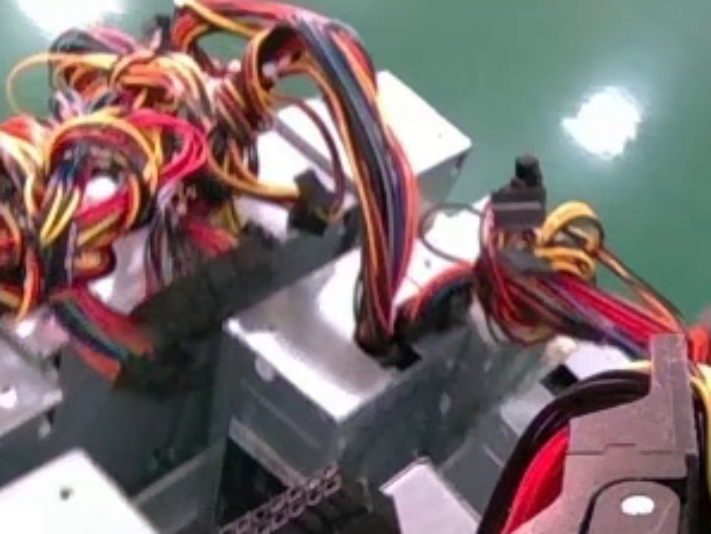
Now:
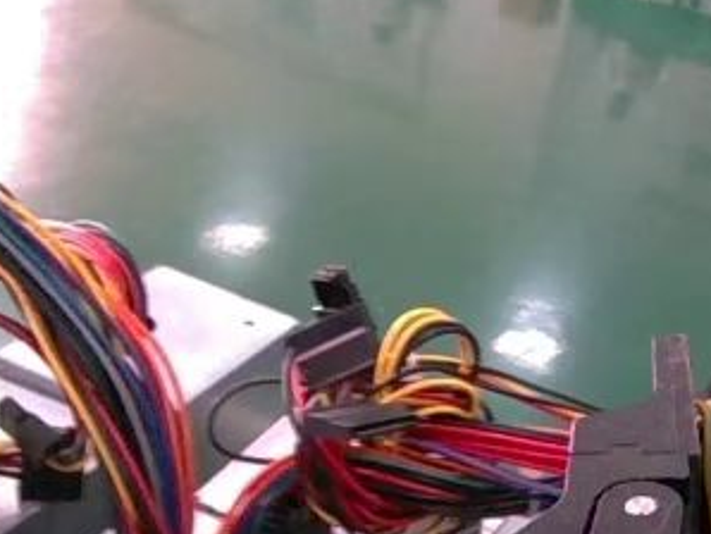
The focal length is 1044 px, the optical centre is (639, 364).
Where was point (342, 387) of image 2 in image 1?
[514, 233]
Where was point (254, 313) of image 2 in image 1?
[443, 128]
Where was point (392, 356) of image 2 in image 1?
[550, 230]
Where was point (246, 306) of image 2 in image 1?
[439, 120]
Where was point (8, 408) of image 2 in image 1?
[310, 175]
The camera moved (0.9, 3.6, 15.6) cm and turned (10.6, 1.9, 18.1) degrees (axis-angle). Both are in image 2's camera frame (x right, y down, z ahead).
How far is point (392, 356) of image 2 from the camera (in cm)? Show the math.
Same point in image 1: (550, 230)
Lens distortion: small
Corrected for the turn = (550, 230) rotated by (-10.6, -1.9, -18.1) degrees = (509, 460)
Parallax in x = 509 - 392 = 117 px
Pixels from centre = 509 - 639 = -130 px
Depth = (focal length × move right - pixels from centre × move ahead) / parallax = (1044 × 0.9 - (-130) × 15.6) / 117 = (939.6 - (-2028)) / 117 = 2967.6 / 117 = 25.4 cm
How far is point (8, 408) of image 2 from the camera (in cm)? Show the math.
Same point in image 1: (310, 175)
Lens distortion: small
Corrected for the turn = (310, 175) rotated by (-10.6, -1.9, -18.1) degrees = (262, 483)
Parallax in x = 262 - 8 = 254 px
Pixels from centre = 262 - 639 = -377 px
Depth = (focal length × move right - pixels from centre × move ahead) / parallax = (1044 × 0.9 - (-377) × 15.6) / 254 = (939.6 - (-5881.2)) / 254 = 6820.8 / 254 = 26.9 cm
